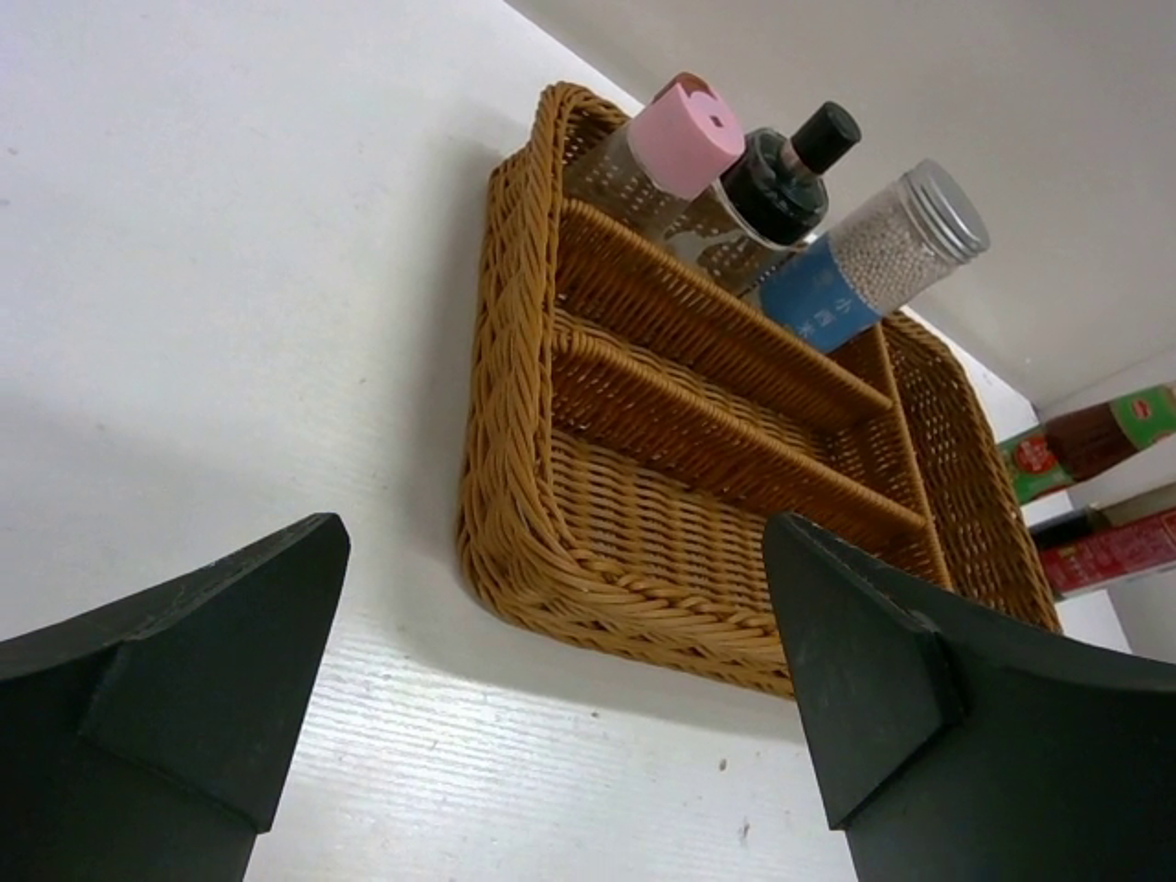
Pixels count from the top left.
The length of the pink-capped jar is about 0.074 m.
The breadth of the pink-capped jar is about 0.047 m.
